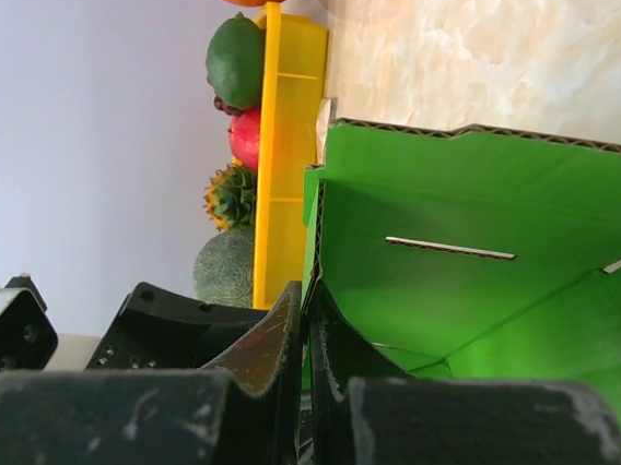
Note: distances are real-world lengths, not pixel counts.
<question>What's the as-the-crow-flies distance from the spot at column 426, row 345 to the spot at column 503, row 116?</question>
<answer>118 millimeters</answer>
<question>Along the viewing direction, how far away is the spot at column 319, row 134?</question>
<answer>416 millimeters</answer>
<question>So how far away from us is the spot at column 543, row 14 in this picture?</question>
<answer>166 millimeters</answer>
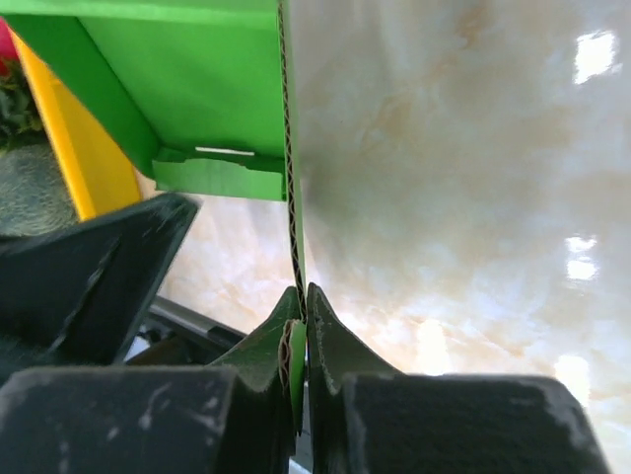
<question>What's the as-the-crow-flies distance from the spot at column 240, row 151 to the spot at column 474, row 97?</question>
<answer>127 millimeters</answer>
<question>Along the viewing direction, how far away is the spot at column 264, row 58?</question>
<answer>151 millimeters</answer>
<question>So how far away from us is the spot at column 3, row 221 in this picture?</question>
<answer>322 millimeters</answer>
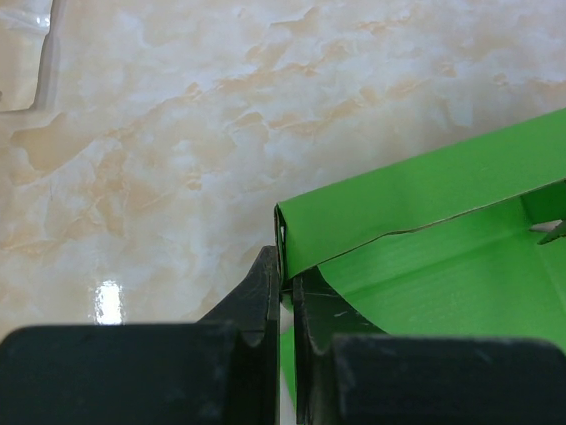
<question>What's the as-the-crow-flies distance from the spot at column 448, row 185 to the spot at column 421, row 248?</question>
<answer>85 millimeters</answer>
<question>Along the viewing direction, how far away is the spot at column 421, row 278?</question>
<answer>186 millimeters</answer>
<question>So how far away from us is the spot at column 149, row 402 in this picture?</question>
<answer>30 millimeters</answer>
